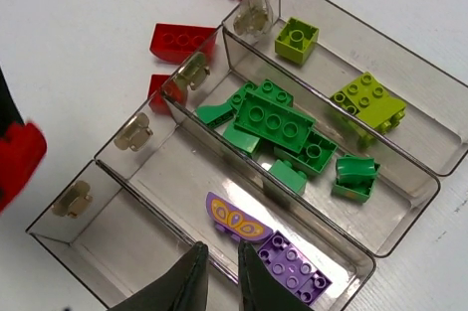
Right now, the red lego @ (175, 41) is 0.315 m from the gripper tips.
